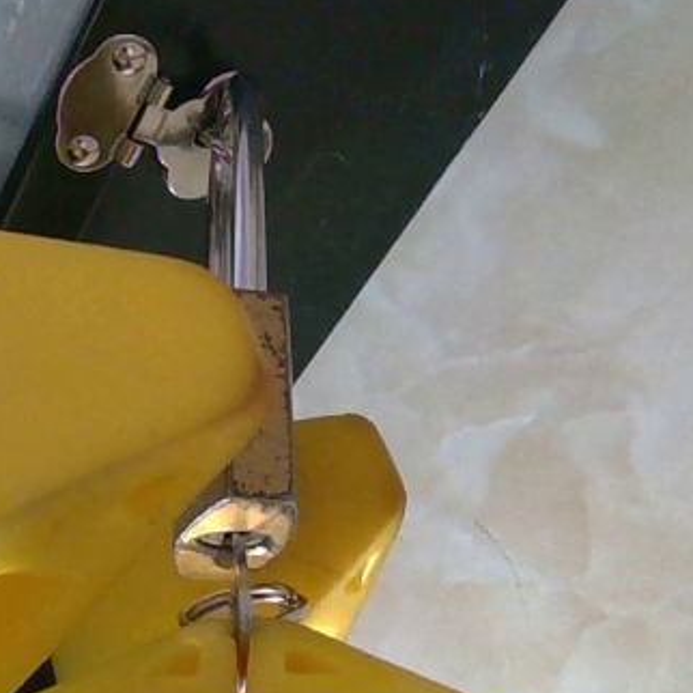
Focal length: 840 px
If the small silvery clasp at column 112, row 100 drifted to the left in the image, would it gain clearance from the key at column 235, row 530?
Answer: Yes
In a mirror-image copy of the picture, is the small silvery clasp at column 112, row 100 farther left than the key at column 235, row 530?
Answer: No
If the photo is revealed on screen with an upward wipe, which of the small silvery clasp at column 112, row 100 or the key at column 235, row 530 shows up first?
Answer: The key
